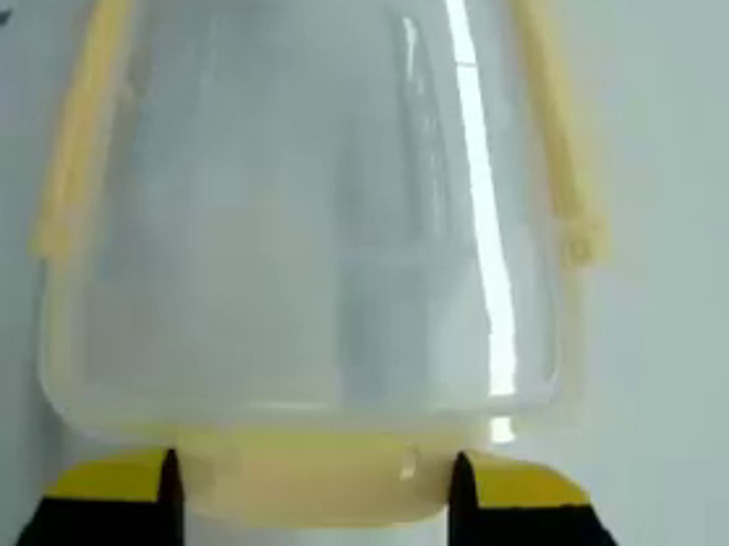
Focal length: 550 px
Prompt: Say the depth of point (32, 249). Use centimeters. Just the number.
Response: 22

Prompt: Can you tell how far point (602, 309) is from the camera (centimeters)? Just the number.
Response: 25

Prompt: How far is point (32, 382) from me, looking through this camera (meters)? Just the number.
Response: 0.20

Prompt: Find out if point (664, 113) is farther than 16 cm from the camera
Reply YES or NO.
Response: YES

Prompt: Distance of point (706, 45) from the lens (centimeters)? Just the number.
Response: 36

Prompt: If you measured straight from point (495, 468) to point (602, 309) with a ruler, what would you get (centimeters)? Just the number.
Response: 18

